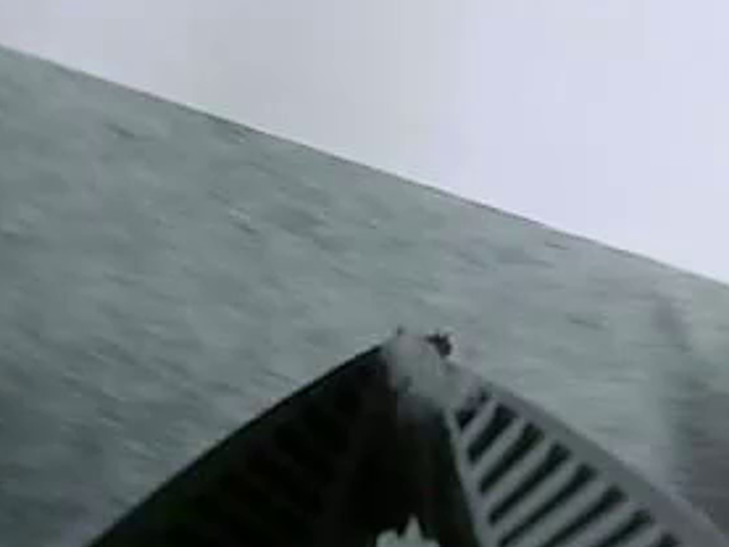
Input: Point column 109, row 198 is how far from the camera?
Output: 41.6 cm
Input: From the camera, how far is point column 682, row 159?
Output: 49.6 cm
Input: Check: point column 675, row 301 nearer than 30 cm to camera?
Output: No
